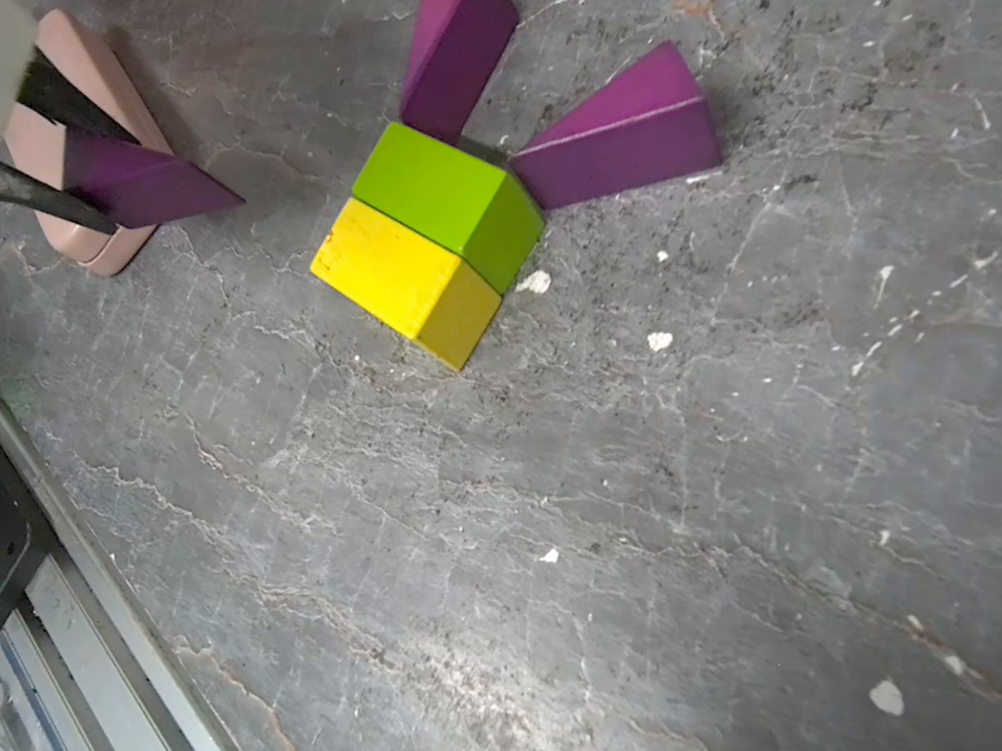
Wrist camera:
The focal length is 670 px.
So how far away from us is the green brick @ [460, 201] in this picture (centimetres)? 22.0 cm.
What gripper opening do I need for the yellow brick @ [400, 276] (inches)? 1.1 in.
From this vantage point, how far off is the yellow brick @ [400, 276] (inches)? 8.8 in.
